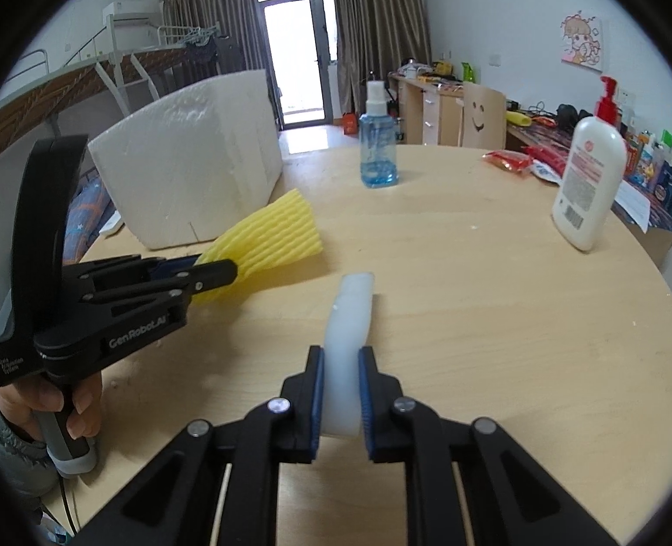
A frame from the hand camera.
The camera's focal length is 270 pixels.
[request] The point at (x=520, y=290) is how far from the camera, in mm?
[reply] about 180mm
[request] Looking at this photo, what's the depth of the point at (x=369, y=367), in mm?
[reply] about 98mm
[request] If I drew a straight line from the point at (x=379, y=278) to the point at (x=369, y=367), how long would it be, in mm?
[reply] about 113mm
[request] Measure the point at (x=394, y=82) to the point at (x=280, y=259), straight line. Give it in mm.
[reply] about 3152mm
